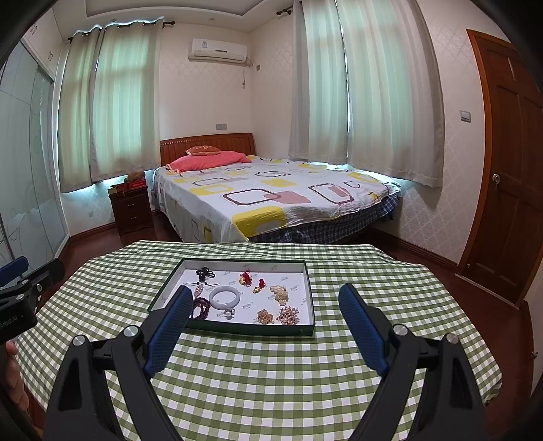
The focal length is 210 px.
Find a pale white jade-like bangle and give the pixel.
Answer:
[224, 297]

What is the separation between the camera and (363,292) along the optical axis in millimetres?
445

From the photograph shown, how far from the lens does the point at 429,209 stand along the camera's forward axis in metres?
1.260

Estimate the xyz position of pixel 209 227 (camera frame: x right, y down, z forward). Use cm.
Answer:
(-23.2, -2.4, 86.8)

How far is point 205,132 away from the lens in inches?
99.52

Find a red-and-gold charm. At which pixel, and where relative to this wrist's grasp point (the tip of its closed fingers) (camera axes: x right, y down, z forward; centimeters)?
(244, 277), offset (-4.9, 7.3, 37.9)

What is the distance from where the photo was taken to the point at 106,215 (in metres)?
2.045

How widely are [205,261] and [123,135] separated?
91.51 inches

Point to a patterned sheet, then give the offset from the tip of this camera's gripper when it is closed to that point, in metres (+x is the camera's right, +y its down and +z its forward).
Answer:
(271,196), offset (0.033, -0.209, 0.829)

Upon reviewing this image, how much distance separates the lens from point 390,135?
4.173ft

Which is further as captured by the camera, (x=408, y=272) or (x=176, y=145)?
(x=176, y=145)

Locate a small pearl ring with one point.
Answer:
(230, 313)

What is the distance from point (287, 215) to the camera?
81.7 cm

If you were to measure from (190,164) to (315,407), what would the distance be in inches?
89.40

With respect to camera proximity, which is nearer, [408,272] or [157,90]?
[408,272]

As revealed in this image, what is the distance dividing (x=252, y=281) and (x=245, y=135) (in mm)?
2822

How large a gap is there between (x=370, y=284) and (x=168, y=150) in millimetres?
2577

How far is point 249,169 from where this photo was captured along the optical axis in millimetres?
1816

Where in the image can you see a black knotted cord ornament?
[203,273]

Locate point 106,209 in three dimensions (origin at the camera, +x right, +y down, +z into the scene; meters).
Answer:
(-1.961, -0.294, 2.026)

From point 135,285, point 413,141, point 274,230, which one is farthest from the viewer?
point 413,141

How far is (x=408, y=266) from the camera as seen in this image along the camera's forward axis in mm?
516
